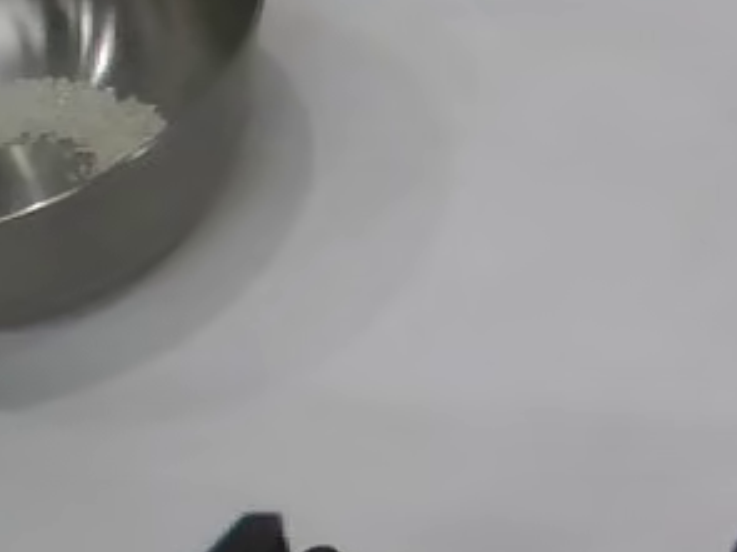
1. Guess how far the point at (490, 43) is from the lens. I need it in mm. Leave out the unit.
474
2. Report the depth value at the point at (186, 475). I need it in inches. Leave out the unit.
14.7
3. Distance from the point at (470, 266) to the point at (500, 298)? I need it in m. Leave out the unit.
0.017
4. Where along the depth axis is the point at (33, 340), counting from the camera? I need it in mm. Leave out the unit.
415
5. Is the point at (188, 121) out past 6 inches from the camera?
yes
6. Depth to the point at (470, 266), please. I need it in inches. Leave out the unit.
16.0
